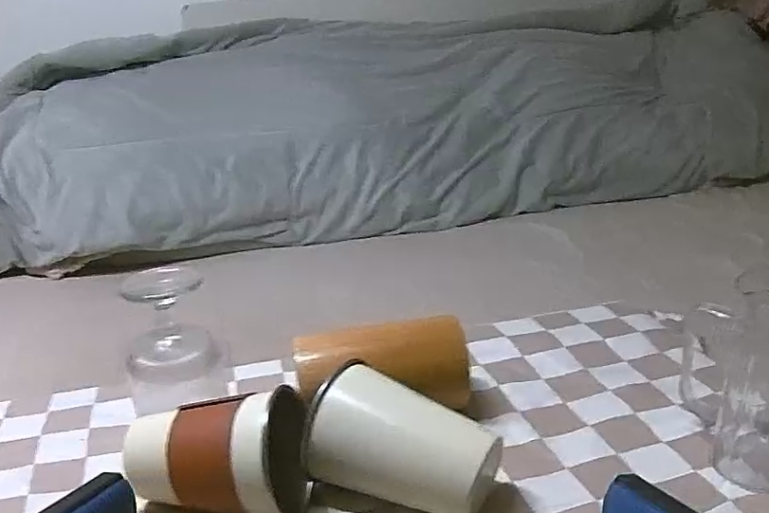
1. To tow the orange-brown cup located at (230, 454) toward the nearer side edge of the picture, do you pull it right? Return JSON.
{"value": "no"}
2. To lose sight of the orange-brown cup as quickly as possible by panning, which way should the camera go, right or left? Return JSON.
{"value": "right"}
